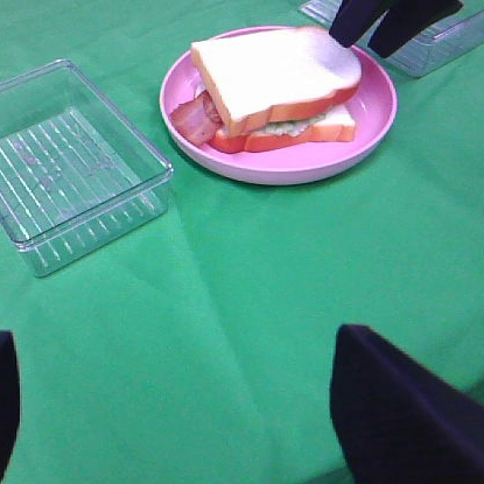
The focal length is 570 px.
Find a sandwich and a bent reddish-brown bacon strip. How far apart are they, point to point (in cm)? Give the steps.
Sandwich: at (274, 90), depth: about 49.3 cm
Bent reddish-brown bacon strip: at (196, 120), depth: about 50.8 cm
Difference in the image plane: about 7.0 cm
Depth difference = 50.8 - 49.3 = 1.5 cm
Straight-line distance = sqrt(difference in the image plane^2 + depth difference^2) = sqrt(7.0^2 + 1.5^2) = 7.2 cm
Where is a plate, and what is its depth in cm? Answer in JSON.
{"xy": [310, 161], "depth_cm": 50.0}
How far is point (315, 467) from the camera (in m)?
0.345
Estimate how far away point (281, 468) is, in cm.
34.5
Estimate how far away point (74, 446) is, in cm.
35.9
